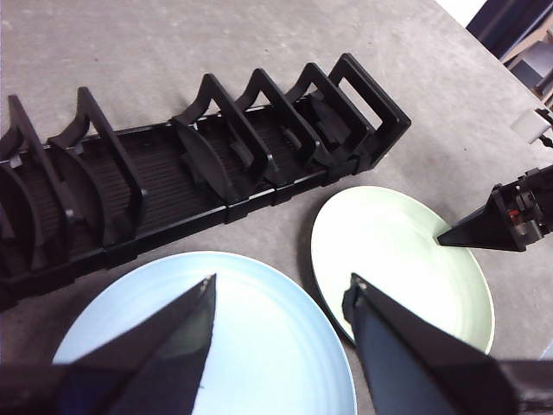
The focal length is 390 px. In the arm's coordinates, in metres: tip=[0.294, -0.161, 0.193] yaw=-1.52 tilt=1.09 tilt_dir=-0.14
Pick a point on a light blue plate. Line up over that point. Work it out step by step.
Light blue plate: at (277, 360)
Going straight down, the gripper lands at: (191, 412)
Gap right in the image ≈ 0.059 m
Gap up in the image ≈ 0.039 m
Image right, in the arm's axes = (cos(yaw), sin(yaw)) = (cos(-1.52), sin(-1.52)) = (0.051, -0.999)
Image up, in the arm's axes = (-sin(yaw), cos(yaw)) = (0.999, 0.051)
Move = gap right × image right + gap up × image up = 0.059 × (0.051, -0.999) + 0.039 × (0.999, 0.051) = (0.042, -0.057) m
Goal = tip + move = (0.294, -0.161) + (0.042, -0.057) = (0.336, -0.218) m
Length of the move = √(0.042² + (-0.057)²) = 0.071 m
Lined up before the move (within 0.02 m)? 0.071 ≥ 0.02, so no
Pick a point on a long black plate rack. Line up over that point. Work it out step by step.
Long black plate rack: at (89, 202)
Going straight down, the gripper lands at: (191, 412)
Gap right in the image ≈ -0.101 m
Gap up in the image ≈ 0.131 m
Image right, in the arm's axes = (cos(yaw), sin(yaw)) = (cos(-1.52), sin(-1.52)) = (0.051, -0.999)
Image up, in the arm's axes = (-sin(yaw), cos(yaw)) = (0.999, 0.051)
Move = gap right × image right + gap up × image up = -0.101 × (0.051, -0.999) + 0.131 × (0.999, 0.051) = (0.126, 0.108) m
Goal = tip + move = (0.294, -0.161) + (0.126, 0.108) = (0.420, -0.053) m
Length of the move = √(0.126² + 0.108²) = 0.166 m
Lined up before the move (within 0.02 m)? 0.166 ≥ 0.02, so no
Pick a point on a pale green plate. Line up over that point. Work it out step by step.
Pale green plate: at (373, 233)
Going straight down, the gripper lands at: (191, 412)
Gap right in the image ≈ 0.166 m
Gap up in the image ≈ 0.184 m
Image right, in the arm's axes = (cos(yaw), sin(yaw)) = (cos(-1.52), sin(-1.52)) = (0.051, -0.999)
Image up, in the arm's axes = (-sin(yaw), cos(yaw)) = (0.999, 0.051)
Move = gap right × image right + gap up × image up = 0.166 × (0.051, -0.999) + 0.184 × (0.999, 0.051) = (0.192, -0.156) m
Goal = tip + move = (0.294, -0.161) + (0.192, -0.156) = (0.486, -0.317) m
Length of the move = √(0.192² + (-0.156)²) = 0.247 m
Lined up before the move (within 0.02 m)? 0.247 ≥ 0.02, so no
